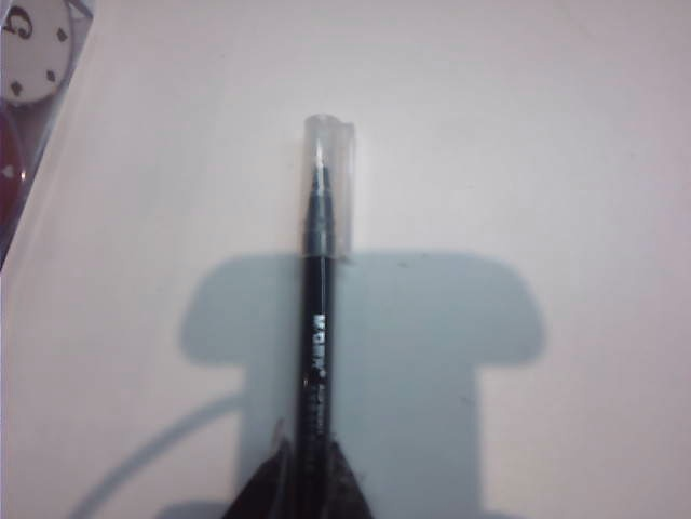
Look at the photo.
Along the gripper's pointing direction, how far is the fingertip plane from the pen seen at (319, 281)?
1.3 inches
